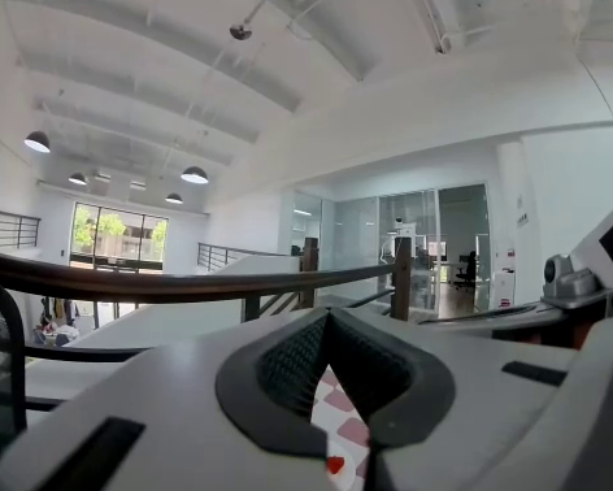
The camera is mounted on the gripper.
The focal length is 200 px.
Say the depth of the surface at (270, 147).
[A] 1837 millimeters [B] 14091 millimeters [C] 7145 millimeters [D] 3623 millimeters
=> D
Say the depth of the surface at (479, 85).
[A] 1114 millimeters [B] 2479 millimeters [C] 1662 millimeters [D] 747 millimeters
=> A
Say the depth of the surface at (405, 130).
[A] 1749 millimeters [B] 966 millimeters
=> A
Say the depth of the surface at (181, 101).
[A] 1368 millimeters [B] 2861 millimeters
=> B
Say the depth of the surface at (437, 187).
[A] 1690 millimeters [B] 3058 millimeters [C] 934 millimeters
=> B
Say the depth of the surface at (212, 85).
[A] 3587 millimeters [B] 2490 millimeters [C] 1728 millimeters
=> B
